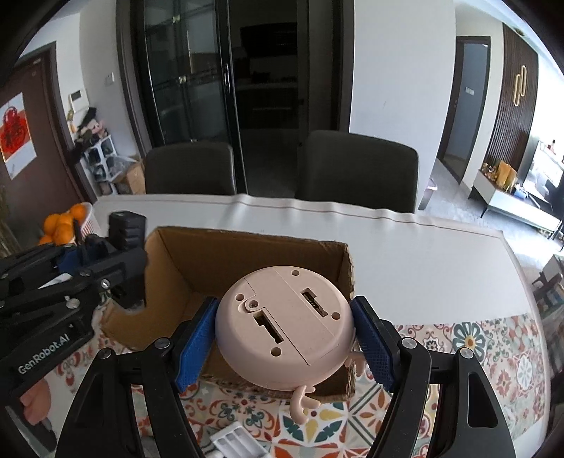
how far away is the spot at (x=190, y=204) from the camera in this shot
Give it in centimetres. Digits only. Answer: 54.0
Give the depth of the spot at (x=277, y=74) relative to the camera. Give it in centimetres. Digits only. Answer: 242.1
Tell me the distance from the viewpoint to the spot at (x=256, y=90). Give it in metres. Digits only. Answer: 2.528
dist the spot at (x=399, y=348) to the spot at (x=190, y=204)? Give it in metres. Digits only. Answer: 0.575
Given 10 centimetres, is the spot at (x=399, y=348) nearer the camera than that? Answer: Yes.
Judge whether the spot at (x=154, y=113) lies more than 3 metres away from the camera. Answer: No.
